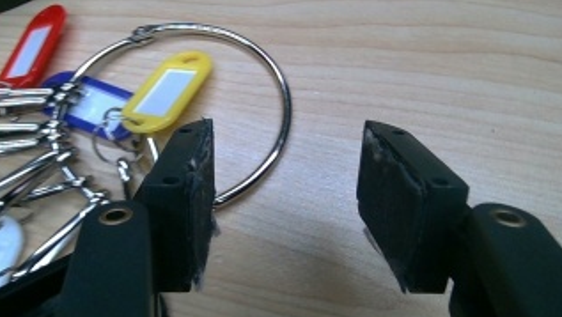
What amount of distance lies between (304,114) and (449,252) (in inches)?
3.28

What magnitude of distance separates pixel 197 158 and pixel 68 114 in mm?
88

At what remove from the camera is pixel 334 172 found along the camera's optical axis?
0.137 meters

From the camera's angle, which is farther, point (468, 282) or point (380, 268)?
point (380, 268)

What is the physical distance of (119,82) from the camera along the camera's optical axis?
152mm

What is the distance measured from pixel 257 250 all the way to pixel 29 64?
4.57 inches

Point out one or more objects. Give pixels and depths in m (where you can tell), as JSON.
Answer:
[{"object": "coloured tag", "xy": [167, 94], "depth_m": 0.138}, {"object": "large wire ring", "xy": [272, 85]}]

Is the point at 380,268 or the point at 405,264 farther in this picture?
the point at 380,268

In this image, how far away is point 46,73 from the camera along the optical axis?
5.94 inches

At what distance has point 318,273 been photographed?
122 mm

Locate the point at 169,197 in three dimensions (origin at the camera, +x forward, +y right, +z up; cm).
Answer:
(7.0, -2.1, -0.7)

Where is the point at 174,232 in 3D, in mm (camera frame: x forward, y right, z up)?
(72, -20, -14)

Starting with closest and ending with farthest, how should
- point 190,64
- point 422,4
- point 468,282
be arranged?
point 468,282
point 190,64
point 422,4

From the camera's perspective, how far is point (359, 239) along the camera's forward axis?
0.418ft

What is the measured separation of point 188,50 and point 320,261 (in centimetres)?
10.0

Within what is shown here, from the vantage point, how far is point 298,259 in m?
0.124

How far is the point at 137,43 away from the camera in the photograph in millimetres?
157

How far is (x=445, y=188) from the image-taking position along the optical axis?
71 millimetres
